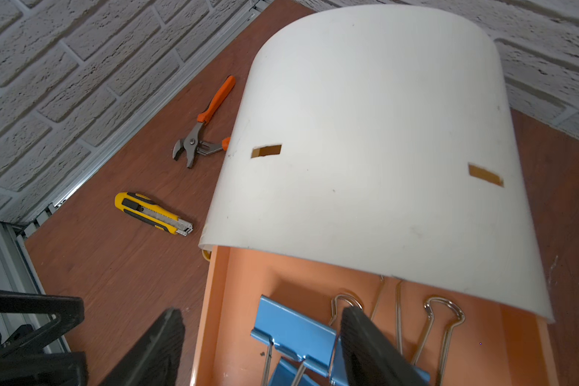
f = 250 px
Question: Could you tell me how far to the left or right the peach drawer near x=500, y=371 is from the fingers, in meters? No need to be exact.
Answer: From here, 0.14 m to the right.

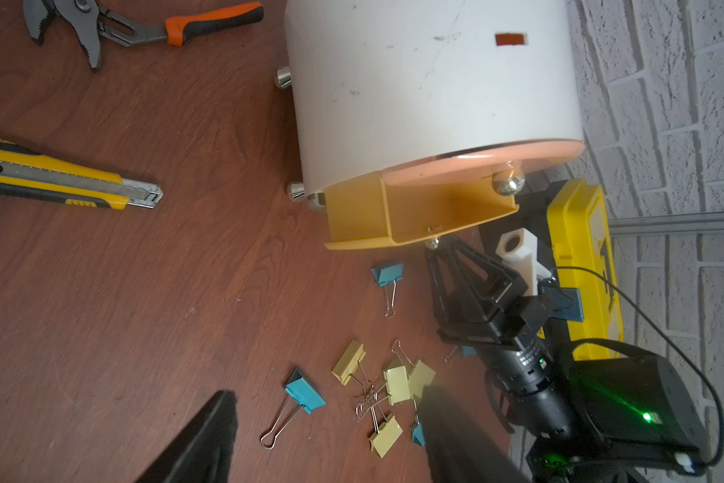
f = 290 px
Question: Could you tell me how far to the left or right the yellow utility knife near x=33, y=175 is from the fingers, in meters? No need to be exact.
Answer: From here, 0.22 m to the left.

